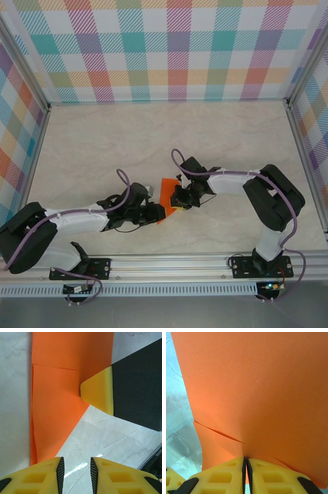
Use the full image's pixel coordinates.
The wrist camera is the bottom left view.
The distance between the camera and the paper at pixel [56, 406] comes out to 109 mm.
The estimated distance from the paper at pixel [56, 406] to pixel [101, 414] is 64 mm.
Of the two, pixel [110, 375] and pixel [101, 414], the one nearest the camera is pixel [110, 375].
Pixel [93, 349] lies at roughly 127 mm from the camera.
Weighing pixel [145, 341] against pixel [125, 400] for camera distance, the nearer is pixel [125, 400].
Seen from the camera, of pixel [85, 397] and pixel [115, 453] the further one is pixel [115, 453].
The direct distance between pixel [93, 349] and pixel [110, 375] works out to 51 mm.
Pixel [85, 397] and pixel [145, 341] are 156 mm apart.
